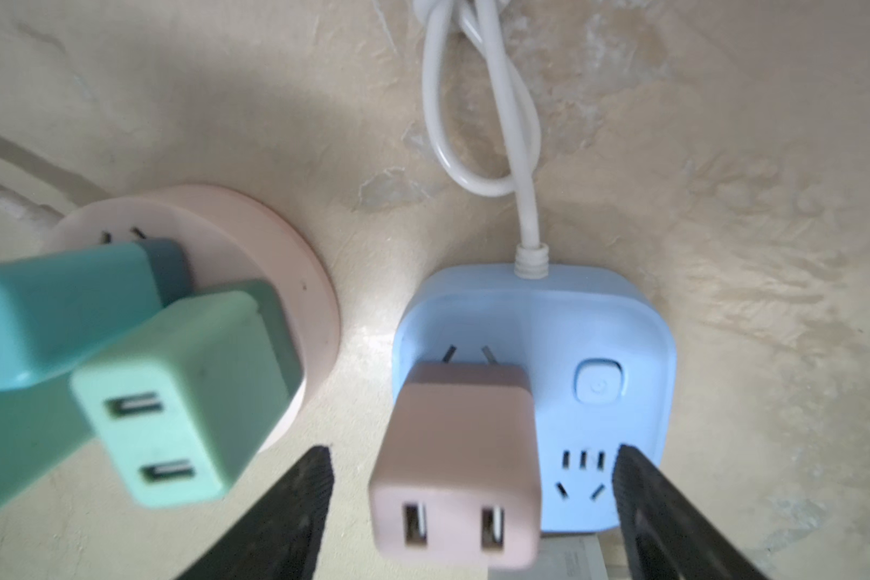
1. Which image direction, right or left, takes a centred tool toward the blue power strip seen at (574, 325)?
right
2. With only the camera's flash lighting them and equally reflective surfaces, which should I tell someone will look dimmer, the blue block seen at (46, 309) or the blue power strip seen at (574, 325)?
the blue power strip
3. If the box drawn around the blue block seen at (46, 309) is expanded until it covers the blue power strip seen at (574, 325) too, which vertical edge of the box stays where it was, the right or left one?
left
4. Is it correct to say that the blue block seen at (46, 309) sits nearer to the camera than the blue power strip seen at (574, 325)?
yes
5. If this image were projected onto a see-through screen, is the blue block seen at (46, 309) on the right or left for viewers behind the screen?
right
